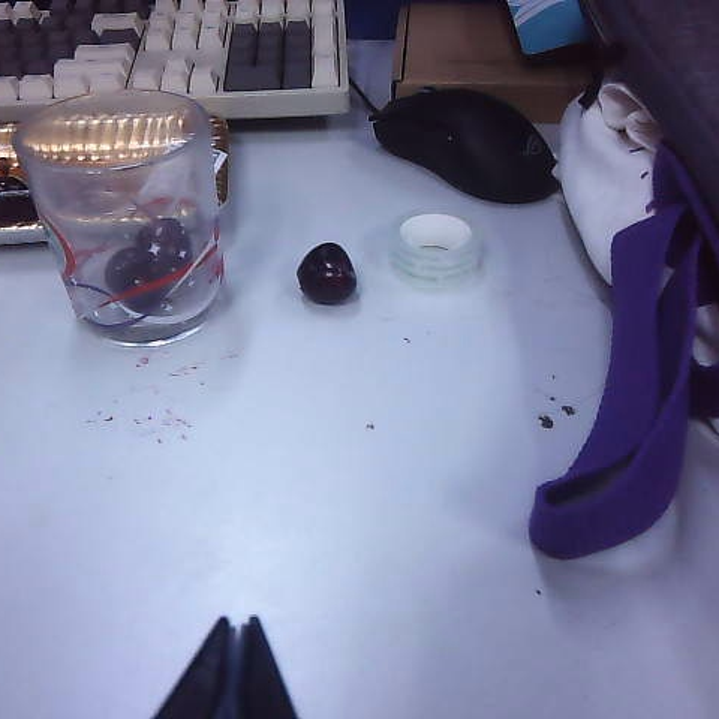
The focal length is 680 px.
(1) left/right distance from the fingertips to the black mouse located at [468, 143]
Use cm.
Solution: 10 centimetres to the right, more or less.
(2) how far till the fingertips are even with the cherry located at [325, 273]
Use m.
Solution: 0.23 metres.
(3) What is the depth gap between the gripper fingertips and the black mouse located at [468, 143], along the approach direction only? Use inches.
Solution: About 14 inches along the axis.
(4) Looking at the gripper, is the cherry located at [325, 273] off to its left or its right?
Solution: That's right.
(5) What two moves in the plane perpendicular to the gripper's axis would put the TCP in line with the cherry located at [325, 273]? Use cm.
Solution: It's 2 centimetres to the right and 5 centimetres down.
